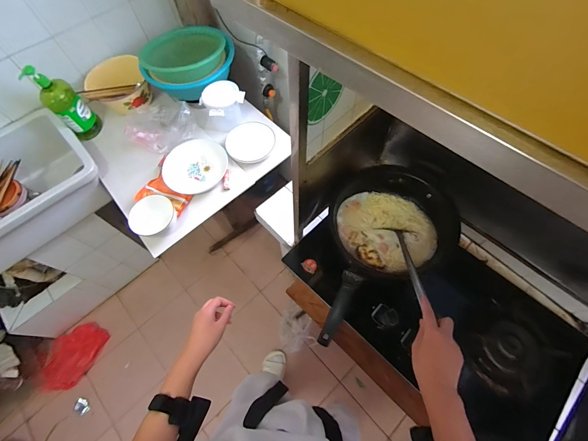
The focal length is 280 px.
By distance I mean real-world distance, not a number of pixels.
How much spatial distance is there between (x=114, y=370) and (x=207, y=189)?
1046 mm

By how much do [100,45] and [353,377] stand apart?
5.550 ft

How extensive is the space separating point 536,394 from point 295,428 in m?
0.586

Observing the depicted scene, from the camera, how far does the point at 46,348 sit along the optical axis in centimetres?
132.1

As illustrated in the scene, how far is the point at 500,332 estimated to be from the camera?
2.260ft

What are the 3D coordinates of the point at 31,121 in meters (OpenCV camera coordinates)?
(-0.977, -0.369, 1.050)

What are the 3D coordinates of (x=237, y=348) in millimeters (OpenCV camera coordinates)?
(-276, 621, 1368)

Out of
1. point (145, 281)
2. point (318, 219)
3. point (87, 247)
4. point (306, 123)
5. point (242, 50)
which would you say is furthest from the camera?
point (145, 281)

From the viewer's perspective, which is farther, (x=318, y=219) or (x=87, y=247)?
(x=87, y=247)

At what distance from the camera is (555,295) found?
0.808 metres

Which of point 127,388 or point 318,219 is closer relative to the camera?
point 318,219

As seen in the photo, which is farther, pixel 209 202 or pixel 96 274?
pixel 96 274

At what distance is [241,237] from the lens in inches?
62.11

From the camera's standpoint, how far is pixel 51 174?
3.789 ft

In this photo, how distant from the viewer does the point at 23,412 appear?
123.3 centimetres

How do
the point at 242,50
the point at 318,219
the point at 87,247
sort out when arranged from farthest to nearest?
the point at 87,247 → the point at 242,50 → the point at 318,219

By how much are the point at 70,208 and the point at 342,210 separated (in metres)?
0.920

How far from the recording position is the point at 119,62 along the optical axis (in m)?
1.044

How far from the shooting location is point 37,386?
4.094 ft

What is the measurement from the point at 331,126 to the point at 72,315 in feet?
4.975

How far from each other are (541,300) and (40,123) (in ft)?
5.871

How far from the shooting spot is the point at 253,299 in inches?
58.12

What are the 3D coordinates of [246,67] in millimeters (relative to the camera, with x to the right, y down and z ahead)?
(-180, -587, 1078)
